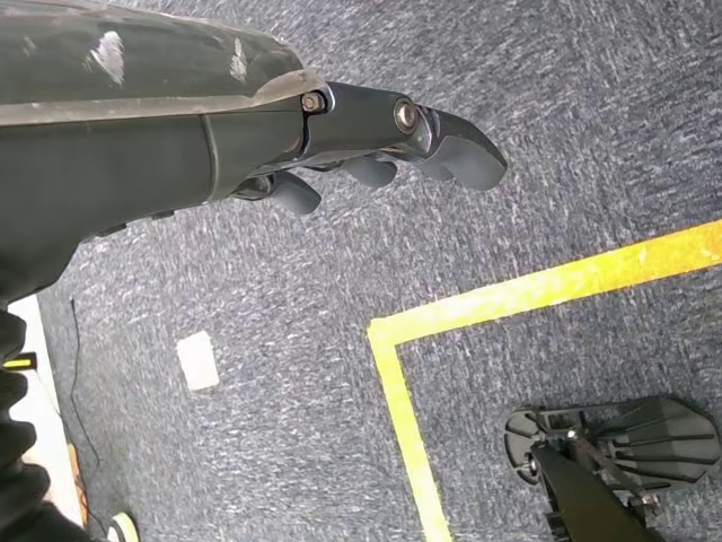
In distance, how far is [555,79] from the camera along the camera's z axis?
1.956 feet

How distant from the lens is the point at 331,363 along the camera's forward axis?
86.2 centimetres

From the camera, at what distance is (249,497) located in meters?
1.04

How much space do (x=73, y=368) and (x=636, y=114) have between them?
154.7 centimetres

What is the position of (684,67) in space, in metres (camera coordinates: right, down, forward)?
(0.352, -0.222, 0.518)

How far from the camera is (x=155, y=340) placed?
117.7 cm

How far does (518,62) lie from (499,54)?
0.03m

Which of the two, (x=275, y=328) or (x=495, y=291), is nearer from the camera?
(x=495, y=291)

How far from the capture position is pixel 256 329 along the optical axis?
0.96 metres

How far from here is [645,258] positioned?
558 mm

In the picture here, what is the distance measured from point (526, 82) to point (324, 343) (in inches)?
20.65

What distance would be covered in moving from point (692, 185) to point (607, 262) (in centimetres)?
12.1

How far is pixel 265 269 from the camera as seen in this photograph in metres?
0.93

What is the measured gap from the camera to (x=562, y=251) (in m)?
0.61

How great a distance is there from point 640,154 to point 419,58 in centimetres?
32.9

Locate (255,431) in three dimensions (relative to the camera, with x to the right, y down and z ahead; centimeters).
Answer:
(-21.7, 33.2, 100.4)

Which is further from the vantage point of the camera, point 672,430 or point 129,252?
point 129,252

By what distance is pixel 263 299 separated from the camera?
94.2cm

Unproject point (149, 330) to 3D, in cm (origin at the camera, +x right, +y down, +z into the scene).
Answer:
(-51.2, 14.4, 118.4)

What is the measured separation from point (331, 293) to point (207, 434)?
51.4 centimetres
